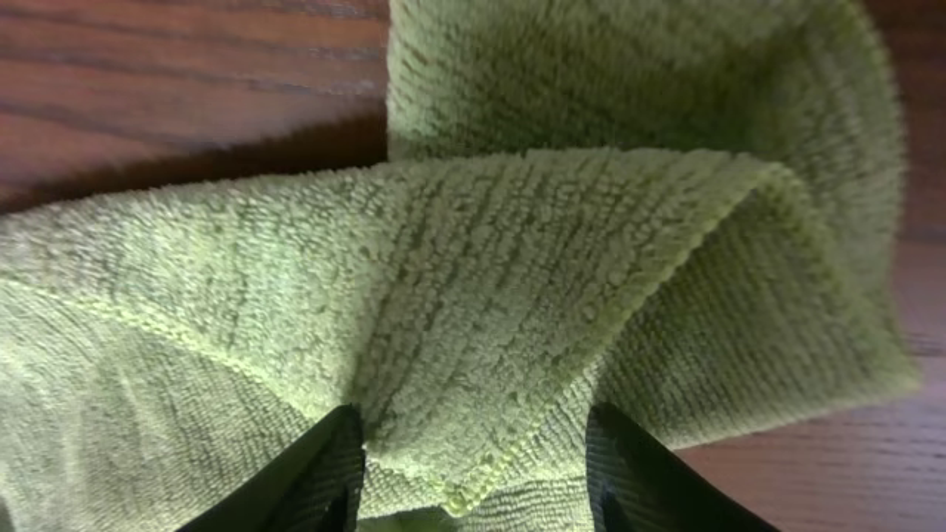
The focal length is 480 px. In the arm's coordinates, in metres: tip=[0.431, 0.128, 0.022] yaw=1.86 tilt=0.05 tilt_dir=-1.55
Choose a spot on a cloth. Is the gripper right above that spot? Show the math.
Cloth: pixel (612, 238)
Spot straight below the gripper: (467, 440)
Error right in the picture ≈ 0.022 m
Error up in the picture ≈ 0.046 m
Picture right, in the arm's axes = (cos(yaw), sin(yaw)) = (cos(1.86), sin(1.86)) = (-0.285, 0.958)
Picture up, in the arm's axes = (-sin(yaw), cos(yaw)) = (-0.958, -0.285)
Move = error right × picture right + error up × picture up = 0.022 × (-0.285, 0.958) + 0.046 × (-0.958, -0.285) = (-0.050, 0.008) m
Target = tip + move = (0.431, 0.128) + (-0.050, 0.008) = (0.381, 0.136) m
Length of the move = √((-0.050)² + 0.008²) = 0.051 m
Lined up (within 0.02 m)? 0.051 ≥ 0.02, so no
